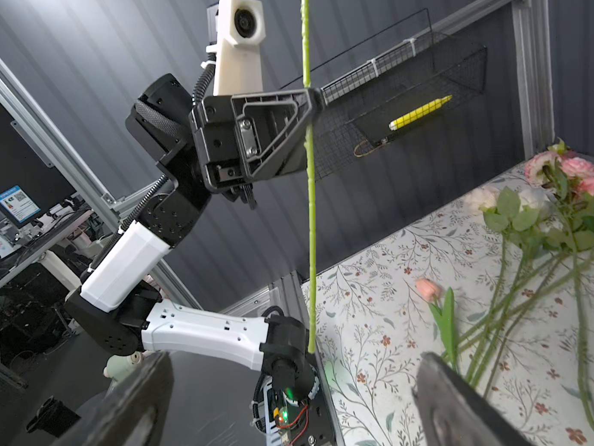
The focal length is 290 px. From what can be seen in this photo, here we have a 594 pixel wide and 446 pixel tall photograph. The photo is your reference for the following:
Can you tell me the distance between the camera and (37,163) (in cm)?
66.6

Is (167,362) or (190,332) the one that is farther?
(190,332)

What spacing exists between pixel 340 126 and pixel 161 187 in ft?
1.446

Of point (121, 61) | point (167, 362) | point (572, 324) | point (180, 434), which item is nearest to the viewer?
point (167, 362)

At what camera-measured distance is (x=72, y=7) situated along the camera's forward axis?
492mm

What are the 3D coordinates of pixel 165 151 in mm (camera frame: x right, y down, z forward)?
(-141, -73, 305)

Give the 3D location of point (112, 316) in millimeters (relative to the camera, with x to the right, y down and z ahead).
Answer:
(-281, 131, 447)

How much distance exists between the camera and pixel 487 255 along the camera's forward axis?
22.98 inches

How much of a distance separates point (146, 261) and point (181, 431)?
1.328ft

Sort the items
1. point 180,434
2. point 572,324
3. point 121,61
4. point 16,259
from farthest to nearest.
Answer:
1. point 16,259
2. point 180,434
3. point 121,61
4. point 572,324

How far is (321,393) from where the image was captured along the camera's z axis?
1.728 feet

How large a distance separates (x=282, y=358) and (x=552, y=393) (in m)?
0.363

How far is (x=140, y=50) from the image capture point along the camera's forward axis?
1.764ft

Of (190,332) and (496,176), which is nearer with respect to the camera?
(190,332)

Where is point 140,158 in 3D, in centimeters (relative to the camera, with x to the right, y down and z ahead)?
(-34.5, -13.5, 62.5)

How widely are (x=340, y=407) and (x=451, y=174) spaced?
606mm

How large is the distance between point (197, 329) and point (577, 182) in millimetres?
739

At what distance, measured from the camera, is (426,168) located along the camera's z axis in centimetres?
75.9

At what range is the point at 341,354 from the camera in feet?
1.877

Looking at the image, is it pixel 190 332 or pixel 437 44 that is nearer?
pixel 190 332

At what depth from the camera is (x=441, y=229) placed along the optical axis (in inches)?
27.34

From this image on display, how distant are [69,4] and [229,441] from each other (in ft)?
2.589

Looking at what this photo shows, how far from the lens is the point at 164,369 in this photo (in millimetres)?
89
